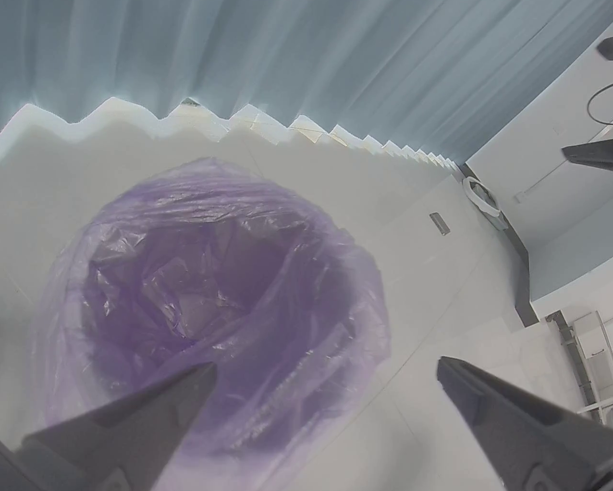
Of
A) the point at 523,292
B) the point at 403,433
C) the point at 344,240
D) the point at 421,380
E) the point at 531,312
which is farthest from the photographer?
the point at 523,292

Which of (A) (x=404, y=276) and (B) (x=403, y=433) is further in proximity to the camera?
(A) (x=404, y=276)

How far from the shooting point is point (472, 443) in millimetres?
492

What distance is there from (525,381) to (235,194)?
1.407 meters

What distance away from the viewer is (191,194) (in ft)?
0.611

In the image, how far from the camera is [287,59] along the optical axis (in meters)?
0.590

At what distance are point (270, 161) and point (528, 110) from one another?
235.0 cm

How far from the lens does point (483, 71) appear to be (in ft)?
2.911

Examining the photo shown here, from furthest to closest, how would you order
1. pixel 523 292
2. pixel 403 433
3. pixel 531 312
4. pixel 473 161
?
pixel 473 161 > pixel 523 292 > pixel 531 312 > pixel 403 433

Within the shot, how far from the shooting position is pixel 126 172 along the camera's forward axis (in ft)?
1.387

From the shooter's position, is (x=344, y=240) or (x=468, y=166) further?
(x=468, y=166)

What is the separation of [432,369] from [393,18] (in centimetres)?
101.0

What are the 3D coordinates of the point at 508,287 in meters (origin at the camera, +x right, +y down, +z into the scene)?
(1.209, 0.260, 1.220)

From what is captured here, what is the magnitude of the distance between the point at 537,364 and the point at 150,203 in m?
1.773

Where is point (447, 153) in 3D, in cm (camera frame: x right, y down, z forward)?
(108.8, -71.1, 168.8)

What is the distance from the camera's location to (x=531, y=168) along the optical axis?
1615 mm

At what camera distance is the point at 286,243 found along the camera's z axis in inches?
9.13

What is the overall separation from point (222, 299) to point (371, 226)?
568 mm

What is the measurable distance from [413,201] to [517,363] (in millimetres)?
904

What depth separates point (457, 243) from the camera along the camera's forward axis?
1080 millimetres

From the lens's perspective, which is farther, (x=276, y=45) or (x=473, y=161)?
(x=473, y=161)

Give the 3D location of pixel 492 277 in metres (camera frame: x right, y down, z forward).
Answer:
(0.997, 0.180, 1.131)

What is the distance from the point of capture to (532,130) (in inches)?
59.91
